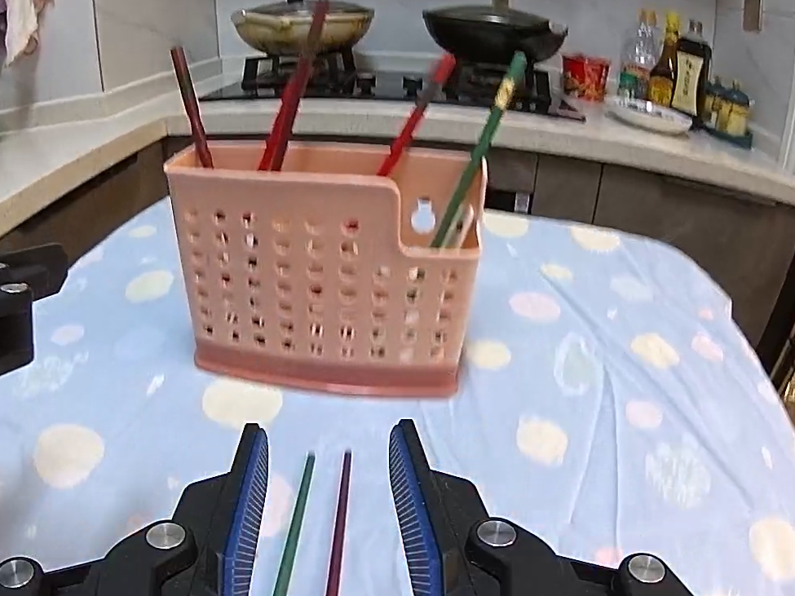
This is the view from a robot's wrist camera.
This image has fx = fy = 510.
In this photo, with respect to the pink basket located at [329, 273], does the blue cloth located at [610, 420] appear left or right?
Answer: right
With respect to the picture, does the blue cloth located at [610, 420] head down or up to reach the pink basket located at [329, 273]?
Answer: up
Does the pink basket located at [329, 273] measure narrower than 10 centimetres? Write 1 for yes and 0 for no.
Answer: 0
